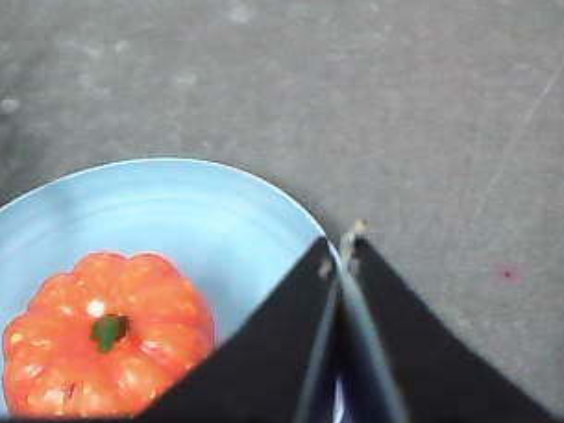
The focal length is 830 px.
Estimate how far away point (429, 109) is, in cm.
44.6
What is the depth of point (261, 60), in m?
0.484
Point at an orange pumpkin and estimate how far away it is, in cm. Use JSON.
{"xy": [113, 329], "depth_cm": 30.0}
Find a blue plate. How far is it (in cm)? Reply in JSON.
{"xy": [224, 224], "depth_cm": 39.6}
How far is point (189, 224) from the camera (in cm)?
39.9
